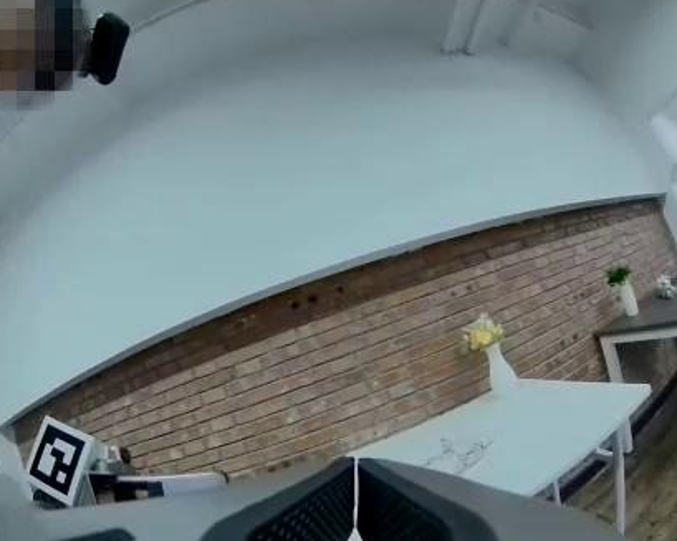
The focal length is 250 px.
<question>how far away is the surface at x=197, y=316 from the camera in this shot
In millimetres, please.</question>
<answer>Its depth is about 852 mm.</answer>
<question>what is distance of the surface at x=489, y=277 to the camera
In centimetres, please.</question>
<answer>98.8 cm from the camera.</answer>
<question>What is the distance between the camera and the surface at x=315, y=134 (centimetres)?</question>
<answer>Close to 109.6 cm.</answer>
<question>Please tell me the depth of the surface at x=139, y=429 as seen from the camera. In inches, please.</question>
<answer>I'd estimate 31.9 in.</answer>
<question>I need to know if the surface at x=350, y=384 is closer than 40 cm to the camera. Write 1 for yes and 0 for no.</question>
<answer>0</answer>
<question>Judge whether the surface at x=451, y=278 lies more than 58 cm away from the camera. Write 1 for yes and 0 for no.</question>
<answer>1</answer>
